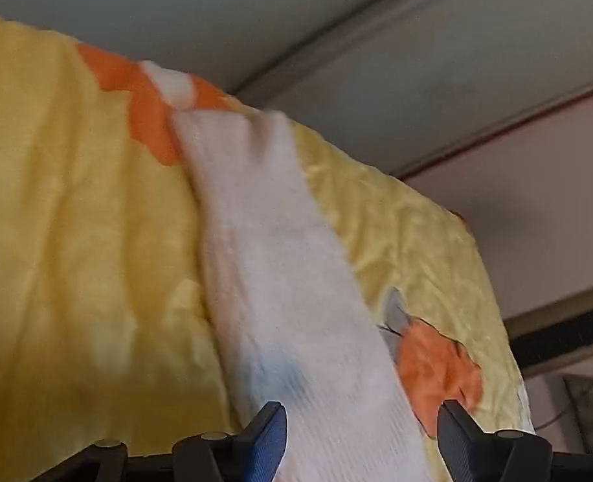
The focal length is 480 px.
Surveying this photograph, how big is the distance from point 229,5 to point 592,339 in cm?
84.1

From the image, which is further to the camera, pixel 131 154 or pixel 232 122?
pixel 232 122

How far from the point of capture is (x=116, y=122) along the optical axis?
15.5 centimetres

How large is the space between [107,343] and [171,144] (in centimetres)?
8.2

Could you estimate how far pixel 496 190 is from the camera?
1.328 metres

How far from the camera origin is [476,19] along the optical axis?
2.432 ft

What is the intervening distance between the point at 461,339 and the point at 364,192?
0.167 metres

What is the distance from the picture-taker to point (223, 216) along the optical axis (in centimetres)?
17.7

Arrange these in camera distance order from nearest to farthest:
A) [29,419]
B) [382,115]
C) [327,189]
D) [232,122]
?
1. [29,419]
2. [232,122]
3. [327,189]
4. [382,115]

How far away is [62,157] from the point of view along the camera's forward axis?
132mm

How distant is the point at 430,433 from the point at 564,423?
1215 mm

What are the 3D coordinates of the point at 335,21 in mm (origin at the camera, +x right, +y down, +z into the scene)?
(51, -345, 705)

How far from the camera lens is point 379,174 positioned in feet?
1.131

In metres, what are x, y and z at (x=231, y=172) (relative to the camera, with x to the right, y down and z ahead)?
(-0.026, -0.028, 0.192)

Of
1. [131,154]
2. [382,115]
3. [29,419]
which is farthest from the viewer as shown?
[382,115]

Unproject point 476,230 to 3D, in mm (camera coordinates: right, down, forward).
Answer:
(526, -38, 1358)

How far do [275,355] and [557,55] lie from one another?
1.083 m

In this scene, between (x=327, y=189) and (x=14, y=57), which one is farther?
(x=327, y=189)

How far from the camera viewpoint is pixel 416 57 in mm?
838

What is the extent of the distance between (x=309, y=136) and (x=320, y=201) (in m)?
0.043

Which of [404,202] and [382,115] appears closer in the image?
[404,202]

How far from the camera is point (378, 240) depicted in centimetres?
29.7

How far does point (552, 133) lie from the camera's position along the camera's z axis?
4.097 ft
